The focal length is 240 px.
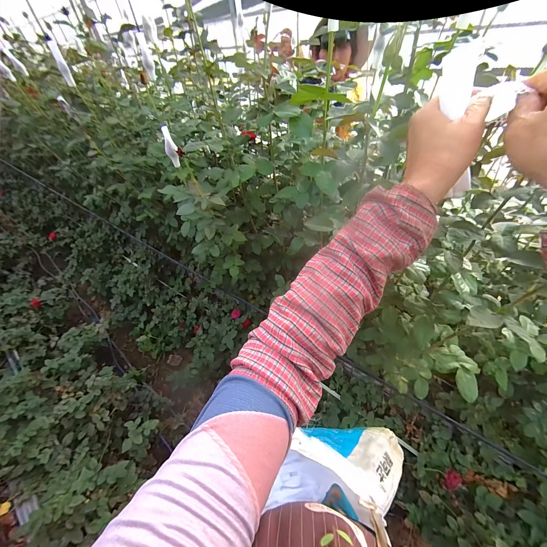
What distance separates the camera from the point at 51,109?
122.0 cm

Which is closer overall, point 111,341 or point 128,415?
point 128,415

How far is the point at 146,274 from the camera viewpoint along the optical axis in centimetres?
160.6

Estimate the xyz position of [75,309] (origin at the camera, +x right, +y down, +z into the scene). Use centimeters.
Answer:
(-171.9, 30.9, 211.1)

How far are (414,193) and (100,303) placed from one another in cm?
268.4

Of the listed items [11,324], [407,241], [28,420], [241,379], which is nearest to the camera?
[241,379]

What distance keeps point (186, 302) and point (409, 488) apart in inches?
55.95

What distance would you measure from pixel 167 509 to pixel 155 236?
5.776 feet

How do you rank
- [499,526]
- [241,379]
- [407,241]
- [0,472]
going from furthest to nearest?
[0,472] > [499,526] > [407,241] > [241,379]

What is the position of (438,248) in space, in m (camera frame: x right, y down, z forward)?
(0.263, -0.041, 0.387)

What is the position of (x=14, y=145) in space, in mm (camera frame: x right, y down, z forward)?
(-1817, -895, 1706)

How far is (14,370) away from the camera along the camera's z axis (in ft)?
4.63

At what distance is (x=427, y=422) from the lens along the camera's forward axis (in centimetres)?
94.5

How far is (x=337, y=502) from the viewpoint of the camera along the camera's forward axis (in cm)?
47.8

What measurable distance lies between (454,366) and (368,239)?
34.0 centimetres

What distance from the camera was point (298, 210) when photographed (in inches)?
27.64

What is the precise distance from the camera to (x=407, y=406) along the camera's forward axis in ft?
3.30

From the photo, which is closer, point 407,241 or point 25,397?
point 407,241

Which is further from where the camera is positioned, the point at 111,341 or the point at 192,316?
the point at 111,341

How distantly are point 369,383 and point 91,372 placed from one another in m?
1.40

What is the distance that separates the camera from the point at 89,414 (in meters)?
1.14

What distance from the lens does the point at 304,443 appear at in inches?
18.63

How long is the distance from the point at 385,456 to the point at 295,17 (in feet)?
4.62
